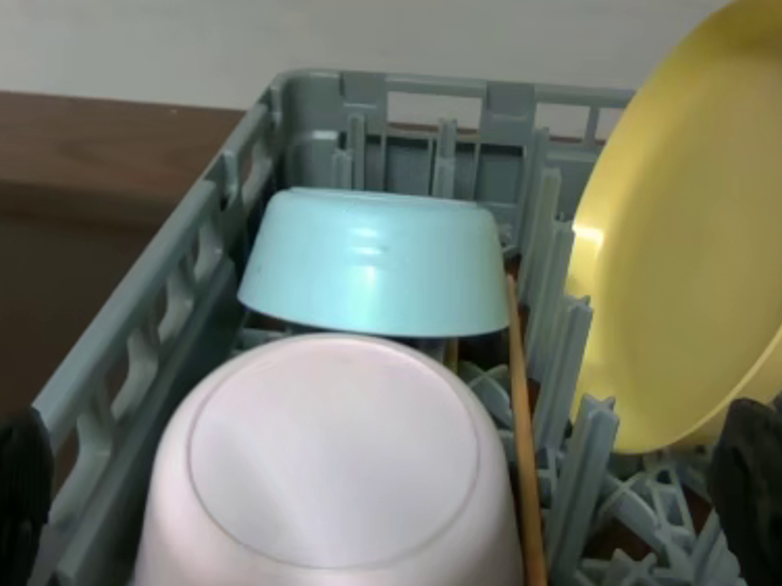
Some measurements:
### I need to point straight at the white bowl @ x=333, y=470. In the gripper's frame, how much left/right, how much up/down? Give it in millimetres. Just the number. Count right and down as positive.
[-10, 65]

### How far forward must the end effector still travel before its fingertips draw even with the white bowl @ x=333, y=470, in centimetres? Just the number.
6.3

